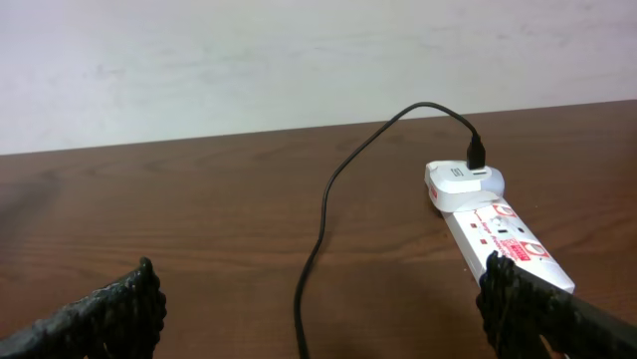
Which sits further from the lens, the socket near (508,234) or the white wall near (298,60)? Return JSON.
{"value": "white wall"}

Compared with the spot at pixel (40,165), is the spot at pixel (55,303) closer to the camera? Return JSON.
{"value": true}

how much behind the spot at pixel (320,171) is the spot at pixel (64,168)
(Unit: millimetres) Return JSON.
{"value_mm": 104}

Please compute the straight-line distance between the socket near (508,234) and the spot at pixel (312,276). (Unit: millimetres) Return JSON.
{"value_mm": 187}

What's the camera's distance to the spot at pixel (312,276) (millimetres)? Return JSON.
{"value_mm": 312}

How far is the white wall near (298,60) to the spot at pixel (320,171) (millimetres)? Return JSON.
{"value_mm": 209}

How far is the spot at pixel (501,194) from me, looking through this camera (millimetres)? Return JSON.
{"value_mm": 323}

